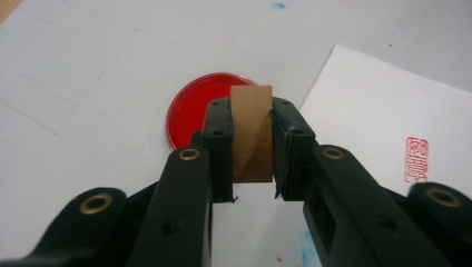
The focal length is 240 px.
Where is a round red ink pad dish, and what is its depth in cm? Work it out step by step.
Location: (208, 88)
Endpoints: (167, 133), (231, 74)
Size in the image = √((231 - 167)² + (133 - 74)²) = 87 px
Physical size ≈ 6.6 cm
Distance = focal length × physical size / size in the image = 240 × 6.6 / 87 = 18.2 cm
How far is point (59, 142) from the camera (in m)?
0.20
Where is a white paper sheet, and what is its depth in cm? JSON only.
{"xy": [377, 110], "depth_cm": 17.7}
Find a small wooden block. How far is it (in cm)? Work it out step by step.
Location: (251, 97)
Endpoints: (251, 86), (251, 181)
Size in the image = 181 - 86 = 95 px
Physical size ≈ 3.9 cm
Distance = focal length × physical size / size in the image = 240 × 3.9 / 95 = 9.9 cm
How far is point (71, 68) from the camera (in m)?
0.23
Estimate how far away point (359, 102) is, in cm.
18.0
